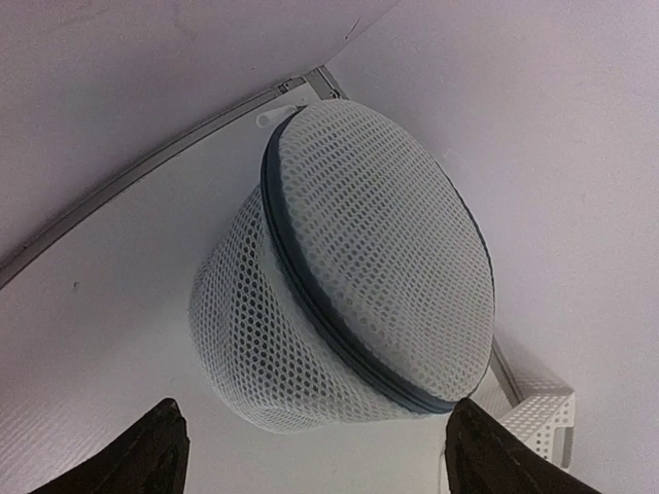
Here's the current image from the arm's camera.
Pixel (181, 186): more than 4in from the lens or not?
yes
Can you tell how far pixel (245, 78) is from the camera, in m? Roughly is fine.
That's 0.23m.
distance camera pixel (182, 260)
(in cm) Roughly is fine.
23cm or so.
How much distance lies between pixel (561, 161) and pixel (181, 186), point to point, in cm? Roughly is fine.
Roughly 34cm.
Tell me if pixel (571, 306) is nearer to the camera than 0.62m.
yes
